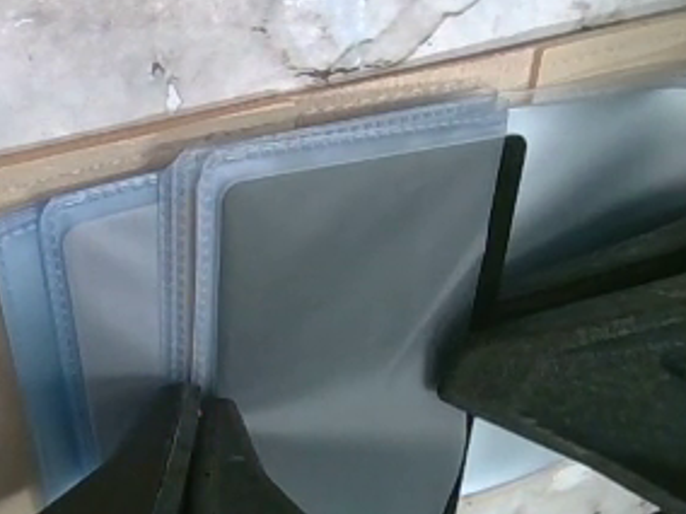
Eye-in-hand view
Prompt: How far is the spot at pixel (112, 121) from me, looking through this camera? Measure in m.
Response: About 0.127 m.

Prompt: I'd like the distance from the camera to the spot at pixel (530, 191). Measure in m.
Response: It's about 0.172 m away.

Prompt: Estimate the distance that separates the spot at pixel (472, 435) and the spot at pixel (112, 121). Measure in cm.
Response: 10.1 cm or so.

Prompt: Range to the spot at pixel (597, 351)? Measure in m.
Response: Around 0.158 m.

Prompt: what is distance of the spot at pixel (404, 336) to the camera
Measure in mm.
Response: That's 166 mm.

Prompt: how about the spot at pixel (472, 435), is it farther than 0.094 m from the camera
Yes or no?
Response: yes

